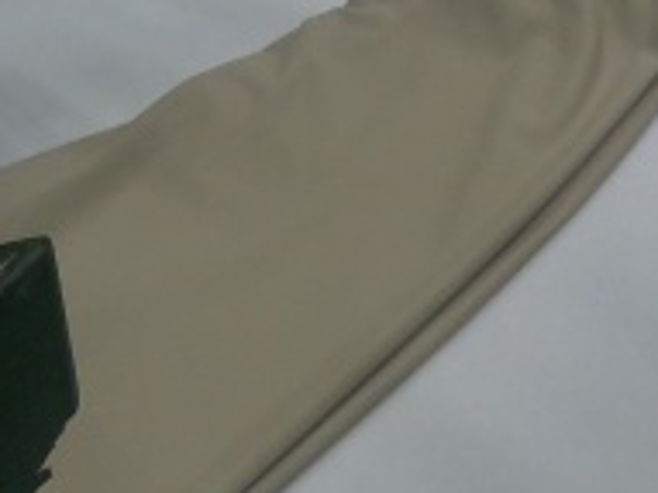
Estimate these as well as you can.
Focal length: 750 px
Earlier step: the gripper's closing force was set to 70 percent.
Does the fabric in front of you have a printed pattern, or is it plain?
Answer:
Plain, with soft creases
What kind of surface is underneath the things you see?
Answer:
It is a plain, pale grey or white surface.
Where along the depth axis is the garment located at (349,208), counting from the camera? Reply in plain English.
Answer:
The distance between the lens and the garment located at (349,208) is 26.4 centimeters.
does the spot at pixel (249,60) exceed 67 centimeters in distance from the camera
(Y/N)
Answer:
N
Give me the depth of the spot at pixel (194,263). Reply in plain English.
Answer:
From the look of it, the spot at pixel (194,263) is 25.7 centimeters from the camera.
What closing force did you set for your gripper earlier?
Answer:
70 percent
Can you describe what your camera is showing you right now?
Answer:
A piece of tan fabric stretches diagonally across a pale surface, with a folded edge along its lower right side. A dark green, nearly black angular part, probably your gripper, pokes in at the left edge. The view is slightly blurry and dimly lit.
